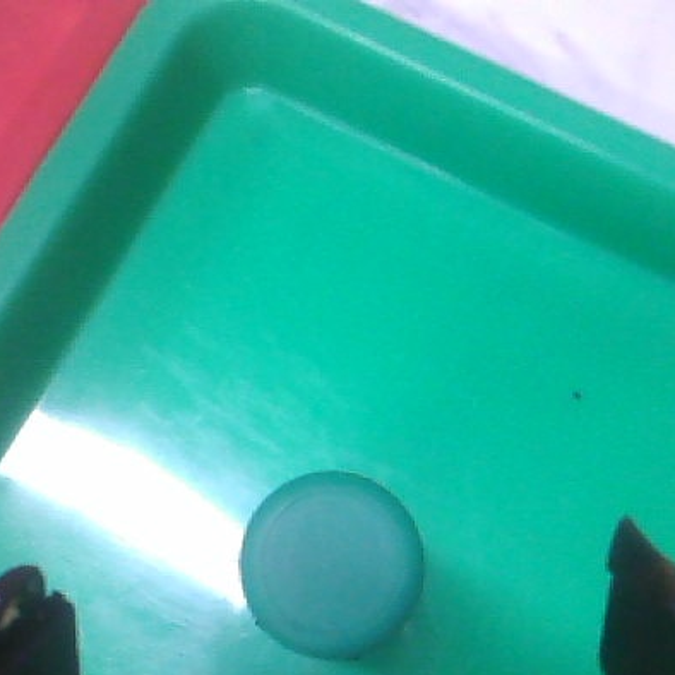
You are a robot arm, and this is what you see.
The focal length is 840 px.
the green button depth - 0.173 meters.
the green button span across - 0.038 meters.
